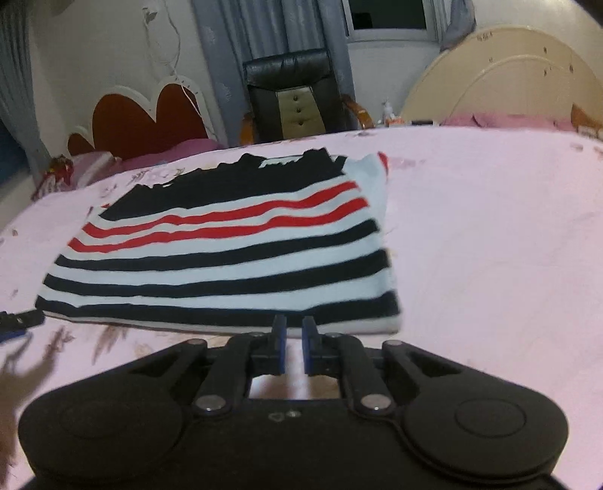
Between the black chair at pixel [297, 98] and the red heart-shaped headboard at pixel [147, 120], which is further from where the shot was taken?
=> the red heart-shaped headboard
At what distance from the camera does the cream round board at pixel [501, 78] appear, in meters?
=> about 1.05 meters
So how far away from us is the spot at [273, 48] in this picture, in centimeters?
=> about 119 centimeters
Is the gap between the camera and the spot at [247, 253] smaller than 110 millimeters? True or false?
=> false
